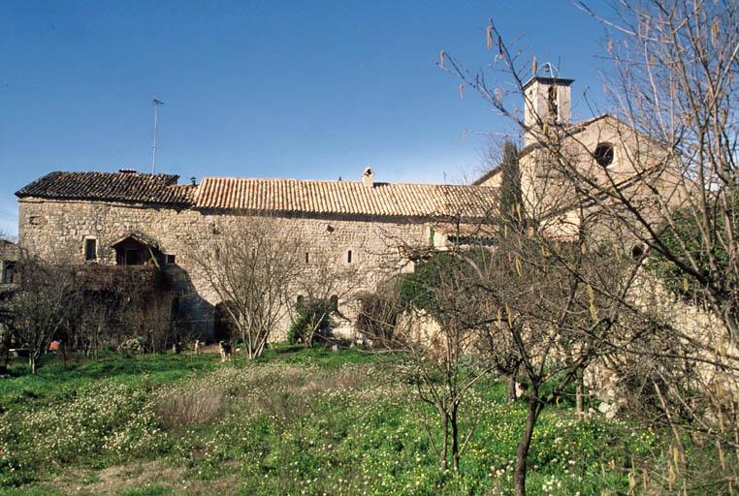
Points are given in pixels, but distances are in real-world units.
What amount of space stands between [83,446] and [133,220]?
17.4 metres

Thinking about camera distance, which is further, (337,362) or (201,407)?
(337,362)

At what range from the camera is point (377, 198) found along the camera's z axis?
2730 centimetres

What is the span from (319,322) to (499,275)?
15056 mm

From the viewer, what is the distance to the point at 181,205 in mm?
25516

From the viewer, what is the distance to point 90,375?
15055 millimetres

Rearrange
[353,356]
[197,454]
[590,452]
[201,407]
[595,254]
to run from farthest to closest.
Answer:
[353,356]
[201,407]
[197,454]
[590,452]
[595,254]

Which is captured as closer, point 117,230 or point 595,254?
point 595,254

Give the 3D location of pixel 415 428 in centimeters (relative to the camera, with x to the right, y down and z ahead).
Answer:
(67, 261, 856)

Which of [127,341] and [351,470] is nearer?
[351,470]

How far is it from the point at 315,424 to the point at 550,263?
631 cm

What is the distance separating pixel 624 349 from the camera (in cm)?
263

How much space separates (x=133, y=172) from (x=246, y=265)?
11989mm

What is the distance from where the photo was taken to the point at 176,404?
35.9ft

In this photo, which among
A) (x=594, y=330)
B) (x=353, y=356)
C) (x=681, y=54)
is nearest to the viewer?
(x=681, y=54)

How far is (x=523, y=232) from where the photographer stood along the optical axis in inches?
172

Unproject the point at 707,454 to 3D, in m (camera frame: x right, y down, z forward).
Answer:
(2.17, 1.33, 3.80)

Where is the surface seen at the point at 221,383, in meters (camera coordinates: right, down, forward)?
(-3.22, 2.95, 12.91)

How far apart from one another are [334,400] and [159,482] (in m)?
3.85

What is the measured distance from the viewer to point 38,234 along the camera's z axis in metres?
25.0

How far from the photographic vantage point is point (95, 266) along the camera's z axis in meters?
22.5

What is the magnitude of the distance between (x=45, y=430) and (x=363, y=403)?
5529 millimetres

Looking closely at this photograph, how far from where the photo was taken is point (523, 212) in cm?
637
